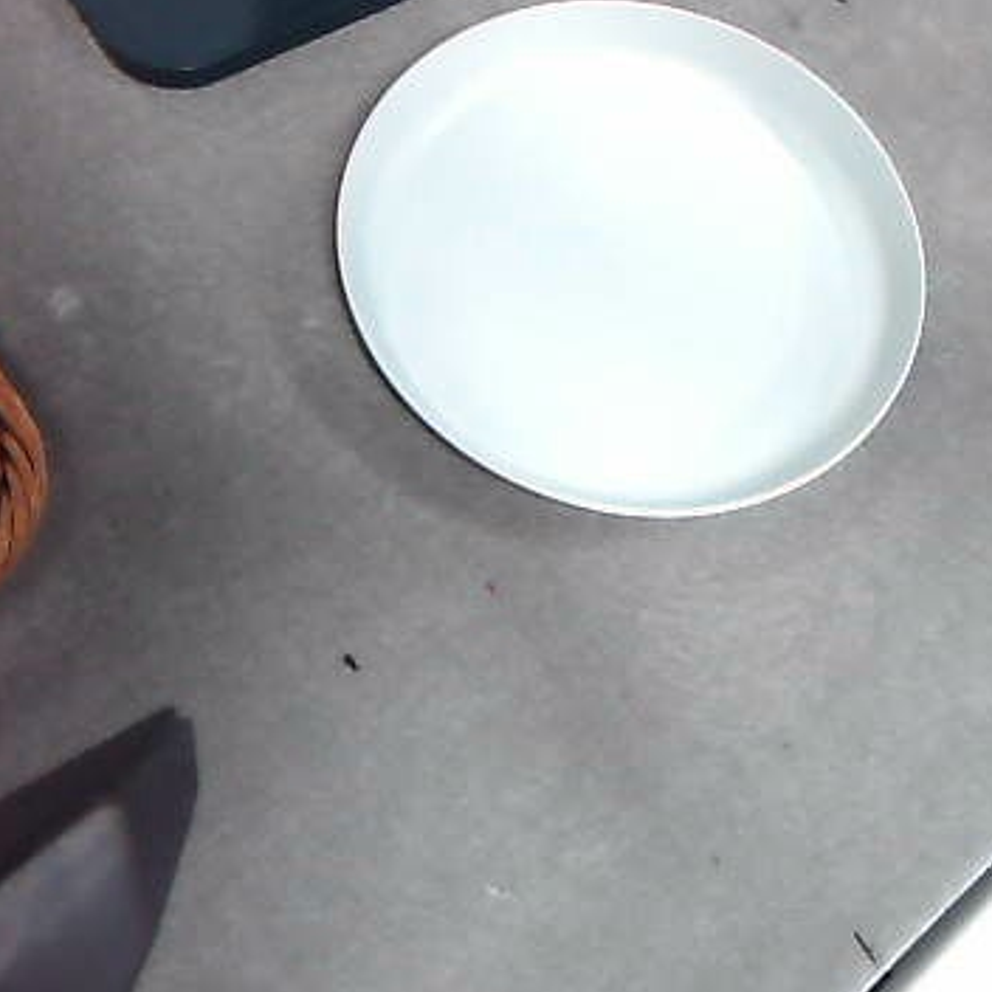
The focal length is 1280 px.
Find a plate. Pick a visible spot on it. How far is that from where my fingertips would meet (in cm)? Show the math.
Where the fingertips would meet: at (679, 737), depth: about 12.3 cm
Plate: at (632, 252), depth: about 42.1 cm
Ahead = object depth - fingertip depth = 42.1 - 12.3 = 29.8 cm
Right of the fingertips: about -1.3 cm
Down from the fingertips: about -8.8 cm
Total distance = sqrt(ahead^2 + right^2 + down^2) = sqrt(29.8^2 + (-1.3)^2 + (-8.8)^2) = 31.1 cm
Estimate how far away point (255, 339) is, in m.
0.39
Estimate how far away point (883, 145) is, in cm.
46.3
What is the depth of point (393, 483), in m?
0.38
